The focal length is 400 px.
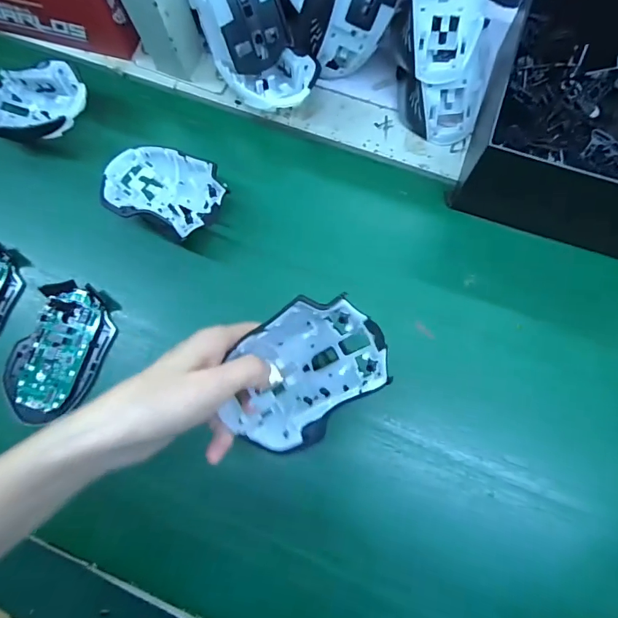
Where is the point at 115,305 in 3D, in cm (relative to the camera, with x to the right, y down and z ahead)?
(-16.9, -0.3, 35.4)

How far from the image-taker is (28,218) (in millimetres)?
408

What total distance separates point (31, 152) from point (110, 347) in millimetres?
236

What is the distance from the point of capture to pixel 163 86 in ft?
1.32

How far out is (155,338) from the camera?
36.3 centimetres

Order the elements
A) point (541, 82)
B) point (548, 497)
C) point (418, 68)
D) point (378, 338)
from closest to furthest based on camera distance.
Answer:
1. point (378, 338)
2. point (548, 497)
3. point (418, 68)
4. point (541, 82)

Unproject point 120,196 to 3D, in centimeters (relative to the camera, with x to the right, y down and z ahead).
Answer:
(-16.2, -9.7, 34.7)

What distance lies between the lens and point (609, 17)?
1.116ft

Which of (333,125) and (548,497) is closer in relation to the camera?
(548,497)

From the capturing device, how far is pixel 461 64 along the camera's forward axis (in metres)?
0.33

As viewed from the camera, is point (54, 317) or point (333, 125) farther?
point (333, 125)

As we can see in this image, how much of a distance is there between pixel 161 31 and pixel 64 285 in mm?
233

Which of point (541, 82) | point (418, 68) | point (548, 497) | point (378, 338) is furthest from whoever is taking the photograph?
point (541, 82)

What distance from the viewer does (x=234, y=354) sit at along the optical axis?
0.816 ft

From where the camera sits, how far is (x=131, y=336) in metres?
0.35

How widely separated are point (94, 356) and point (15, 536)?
144mm

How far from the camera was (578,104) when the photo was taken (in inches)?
14.07

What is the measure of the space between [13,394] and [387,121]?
0.41 meters

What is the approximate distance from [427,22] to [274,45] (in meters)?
0.13

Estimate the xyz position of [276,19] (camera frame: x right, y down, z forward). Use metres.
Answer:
(-0.028, -0.249, 0.348)

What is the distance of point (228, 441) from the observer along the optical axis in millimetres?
258

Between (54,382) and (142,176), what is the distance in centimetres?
19.0
